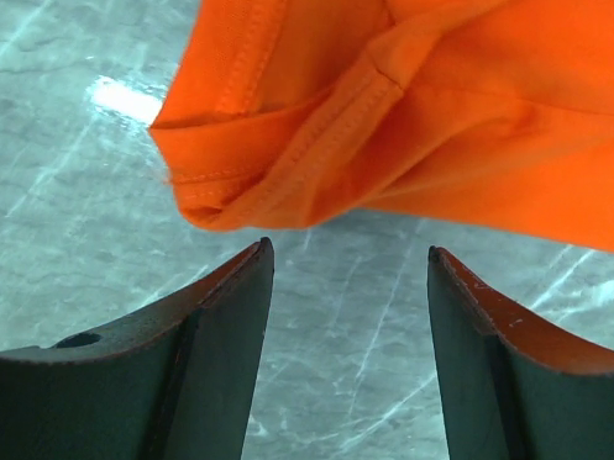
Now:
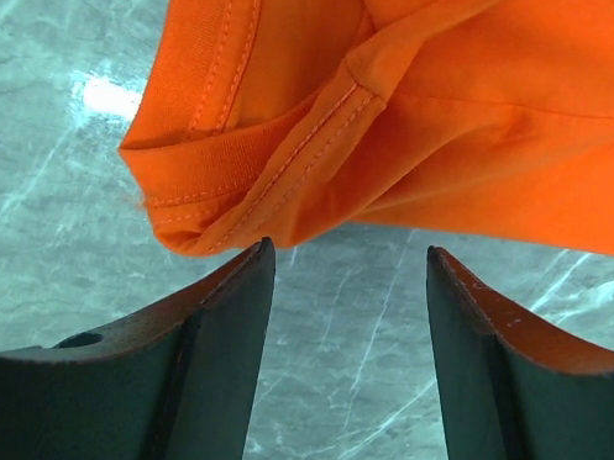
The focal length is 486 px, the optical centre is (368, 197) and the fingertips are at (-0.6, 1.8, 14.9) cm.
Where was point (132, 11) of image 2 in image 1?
out of view
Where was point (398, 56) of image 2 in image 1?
[416, 46]
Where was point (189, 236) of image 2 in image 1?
[211, 211]
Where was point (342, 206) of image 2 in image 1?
[357, 190]
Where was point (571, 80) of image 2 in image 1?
[577, 77]
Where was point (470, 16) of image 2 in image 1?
[484, 12]
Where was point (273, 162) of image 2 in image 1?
[295, 143]
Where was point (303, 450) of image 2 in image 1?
[307, 436]
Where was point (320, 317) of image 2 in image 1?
[330, 302]
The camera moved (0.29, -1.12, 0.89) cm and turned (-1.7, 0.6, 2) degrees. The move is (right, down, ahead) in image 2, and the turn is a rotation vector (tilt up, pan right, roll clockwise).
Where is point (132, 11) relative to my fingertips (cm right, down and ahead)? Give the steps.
Same point in image 1: out of view, so can't triangulate
Depth ≈ 15.5 cm
Right of the camera = (x - centre x) × depth / focal length = (132 - 368) × 15.5 / 486 = -7.5 cm
Down from the camera = (y - centre y) × depth / focal length = (11 - 197) × 15.5 / 486 = -5.9 cm
From the fingertips = (right, down, depth) - fingertips = (-7.5, -5.9, 15.5) - (-0.6, 1.8, 14.9) = (-6.9, -7.7, 0.6) cm
If I closed now, would that point be between the fingertips? no
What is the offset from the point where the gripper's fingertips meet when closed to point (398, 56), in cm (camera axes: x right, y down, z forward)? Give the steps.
Same point in image 1: (416, 46)
Lens distortion: small
Corrected for the turn = (416, 46) rotated by (1.7, -0.6, -2) degrees = (406, 29)
Shift in y = 29 - 56 = -27 px
Pixels from centre = 29 - 197 = -168 px
Depth = (focal length × move down - pixels from centre × move ahead) / shift = (486 × (-1.12) - (-168) × 0.89) / (-27) = (-544.32 - (-149.52)) / (-27) = -394.8 / (-27) = 14.6 cm
Right of the camera = (x - centre x) × depth / focal length = (398 - 368) × 14.6 / 486 = 0.9 cm
Down from the camera = (y - centre y) × depth / focal length = (56 - 197) × 14.6 / 486 = -4.2 cm
From the fingertips = (right, down, depth) - fingertips = (0.9, -4.2, 14.6) - (-0.6, 1.8, 14.9) = (1.5, -6.0, -0.3) cm
If I closed now, would that point be between the fingertips? no
